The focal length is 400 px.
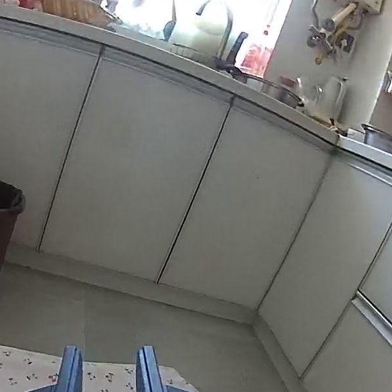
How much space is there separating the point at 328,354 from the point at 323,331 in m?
0.07

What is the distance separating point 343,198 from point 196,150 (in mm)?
475

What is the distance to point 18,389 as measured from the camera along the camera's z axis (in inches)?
16.46

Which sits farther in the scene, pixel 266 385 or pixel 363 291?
pixel 266 385

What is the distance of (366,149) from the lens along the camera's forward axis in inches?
44.49

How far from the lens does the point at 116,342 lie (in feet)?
3.44

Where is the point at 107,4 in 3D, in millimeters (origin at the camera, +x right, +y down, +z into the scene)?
(-330, -827, 1539)

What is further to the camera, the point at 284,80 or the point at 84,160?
the point at 284,80

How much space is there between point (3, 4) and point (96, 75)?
1.107ft

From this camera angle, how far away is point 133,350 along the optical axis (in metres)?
1.04

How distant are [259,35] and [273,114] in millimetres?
712

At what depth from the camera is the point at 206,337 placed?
127.2cm

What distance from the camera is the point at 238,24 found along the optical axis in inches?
65.61

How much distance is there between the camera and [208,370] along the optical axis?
109.1cm

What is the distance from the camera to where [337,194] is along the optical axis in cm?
122.6

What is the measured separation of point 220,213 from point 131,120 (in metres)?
0.40

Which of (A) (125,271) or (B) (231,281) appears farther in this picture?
(B) (231,281)

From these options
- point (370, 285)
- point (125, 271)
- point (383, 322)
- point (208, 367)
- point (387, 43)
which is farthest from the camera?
point (387, 43)

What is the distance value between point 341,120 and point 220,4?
731mm

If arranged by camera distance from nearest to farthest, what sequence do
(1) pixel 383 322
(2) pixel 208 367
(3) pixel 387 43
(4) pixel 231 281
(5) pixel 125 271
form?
(1) pixel 383 322 → (2) pixel 208 367 → (5) pixel 125 271 → (4) pixel 231 281 → (3) pixel 387 43

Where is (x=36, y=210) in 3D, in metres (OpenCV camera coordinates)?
(-0.469, 0.034, 1.121)

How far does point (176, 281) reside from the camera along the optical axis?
4.314 ft

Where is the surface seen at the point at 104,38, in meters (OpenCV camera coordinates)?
(-0.228, -0.439, 1.023)
